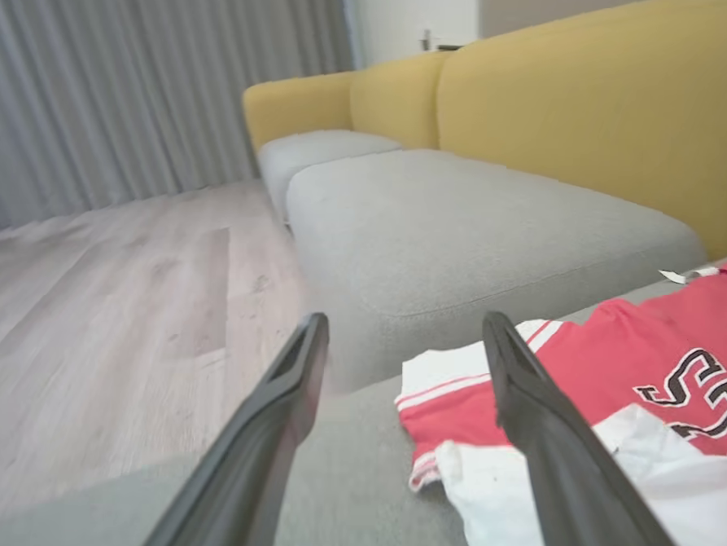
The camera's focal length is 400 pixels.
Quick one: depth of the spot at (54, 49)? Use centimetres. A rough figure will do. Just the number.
278
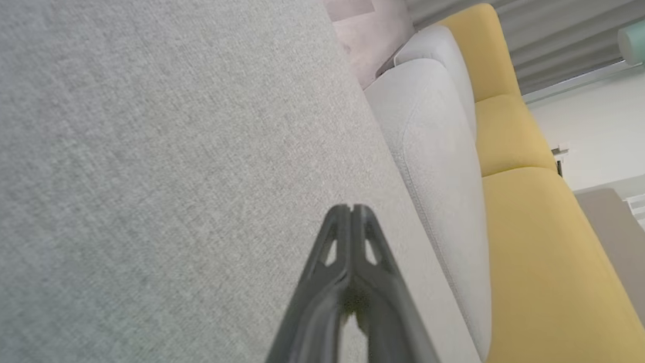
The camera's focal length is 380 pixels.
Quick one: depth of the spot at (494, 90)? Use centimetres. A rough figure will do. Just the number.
257
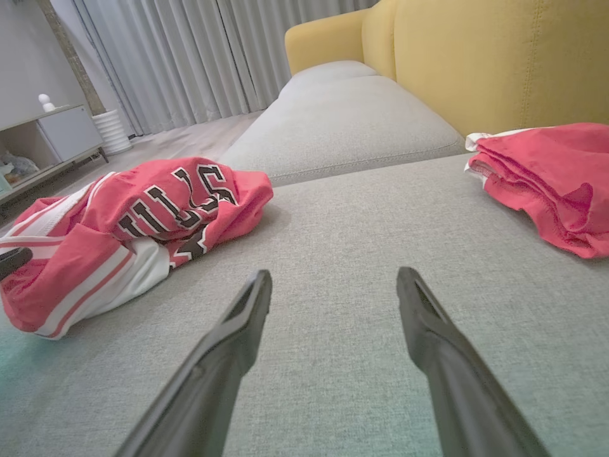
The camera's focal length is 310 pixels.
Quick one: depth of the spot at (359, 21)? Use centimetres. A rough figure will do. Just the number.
238
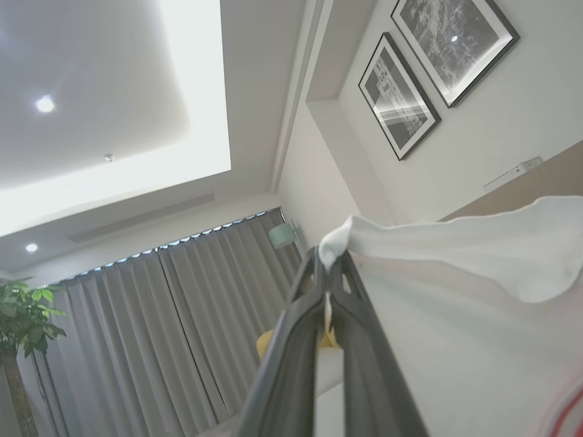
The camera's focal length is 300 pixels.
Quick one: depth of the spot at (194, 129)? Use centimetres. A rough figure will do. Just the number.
265
